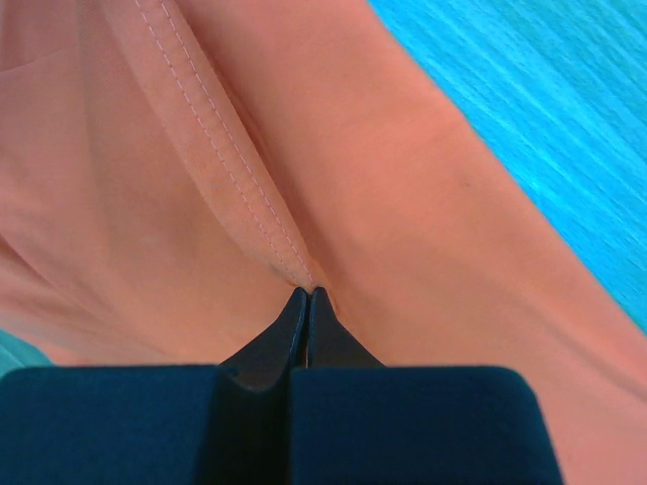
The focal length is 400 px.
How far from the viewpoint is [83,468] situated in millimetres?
29

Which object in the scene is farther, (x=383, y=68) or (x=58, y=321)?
(x=58, y=321)

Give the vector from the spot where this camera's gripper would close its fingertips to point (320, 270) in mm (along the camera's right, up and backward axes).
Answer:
(3, 9, -23)

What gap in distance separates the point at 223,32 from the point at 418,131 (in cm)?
8.8

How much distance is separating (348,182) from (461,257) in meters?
0.058

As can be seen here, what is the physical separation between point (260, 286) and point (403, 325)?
0.217 feet

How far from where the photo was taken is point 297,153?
16.6 centimetres

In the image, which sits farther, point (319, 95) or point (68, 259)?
point (68, 259)

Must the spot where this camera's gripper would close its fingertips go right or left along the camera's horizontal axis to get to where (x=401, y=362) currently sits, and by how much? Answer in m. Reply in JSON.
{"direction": "right", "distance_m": 0.040}

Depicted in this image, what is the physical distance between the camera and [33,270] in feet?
0.627

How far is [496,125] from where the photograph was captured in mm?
160

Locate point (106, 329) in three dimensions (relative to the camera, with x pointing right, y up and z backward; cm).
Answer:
(-10.8, -4.2, -19.5)

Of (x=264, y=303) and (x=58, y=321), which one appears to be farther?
(x=58, y=321)

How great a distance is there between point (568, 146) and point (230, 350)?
16.8cm

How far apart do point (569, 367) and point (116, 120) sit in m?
0.224

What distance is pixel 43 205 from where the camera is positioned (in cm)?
18.3

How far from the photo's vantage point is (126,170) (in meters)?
0.173

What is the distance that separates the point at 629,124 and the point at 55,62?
23.6 centimetres

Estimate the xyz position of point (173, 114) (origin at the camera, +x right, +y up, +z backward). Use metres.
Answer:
(-0.061, 0.052, -0.158)

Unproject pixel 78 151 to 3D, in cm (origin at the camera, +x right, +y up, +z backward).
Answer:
(-11.0, 4.2, -17.5)

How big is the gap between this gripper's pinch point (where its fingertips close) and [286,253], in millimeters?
21

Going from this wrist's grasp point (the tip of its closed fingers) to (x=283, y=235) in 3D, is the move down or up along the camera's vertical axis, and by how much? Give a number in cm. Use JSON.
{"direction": "up", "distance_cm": 2.3}

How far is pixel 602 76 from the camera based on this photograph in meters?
0.152

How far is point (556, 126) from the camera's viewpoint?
0.158 metres

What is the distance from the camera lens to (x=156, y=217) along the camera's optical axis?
6.91 inches
